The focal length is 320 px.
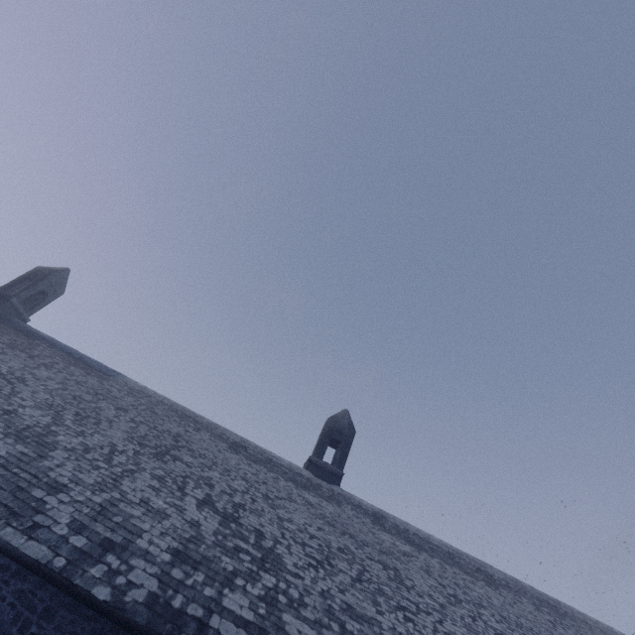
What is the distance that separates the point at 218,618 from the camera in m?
7.09

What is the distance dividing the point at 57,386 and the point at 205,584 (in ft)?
32.8

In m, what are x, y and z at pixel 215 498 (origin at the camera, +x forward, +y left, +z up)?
(10.75, 3.44, -6.13)

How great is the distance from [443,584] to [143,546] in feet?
35.0

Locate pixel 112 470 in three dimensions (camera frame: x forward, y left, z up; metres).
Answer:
(9.82, 6.34, -4.74)

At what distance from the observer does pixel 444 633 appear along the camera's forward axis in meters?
9.55

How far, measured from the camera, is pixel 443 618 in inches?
398

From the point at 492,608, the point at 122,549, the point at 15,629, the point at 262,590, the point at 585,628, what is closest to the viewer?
the point at 15,629

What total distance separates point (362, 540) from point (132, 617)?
851cm

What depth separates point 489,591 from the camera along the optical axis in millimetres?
12609

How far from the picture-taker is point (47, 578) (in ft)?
21.2

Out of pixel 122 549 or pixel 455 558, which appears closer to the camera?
pixel 122 549

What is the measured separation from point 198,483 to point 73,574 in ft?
14.9

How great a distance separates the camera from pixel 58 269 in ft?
62.6

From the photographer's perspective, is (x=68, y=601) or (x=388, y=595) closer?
(x=68, y=601)

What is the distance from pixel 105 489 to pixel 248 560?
4525mm

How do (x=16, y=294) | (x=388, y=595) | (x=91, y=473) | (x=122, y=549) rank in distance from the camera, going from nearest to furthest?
(x=122, y=549) → (x=91, y=473) → (x=388, y=595) → (x=16, y=294)

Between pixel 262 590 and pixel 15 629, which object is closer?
pixel 15 629

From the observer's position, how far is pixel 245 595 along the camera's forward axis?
7.85 meters

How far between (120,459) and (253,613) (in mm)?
6184

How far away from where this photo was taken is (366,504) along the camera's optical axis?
14656 millimetres

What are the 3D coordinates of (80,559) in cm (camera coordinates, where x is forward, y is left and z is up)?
(702, 523, -534)

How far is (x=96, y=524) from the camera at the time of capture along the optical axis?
7.95 metres
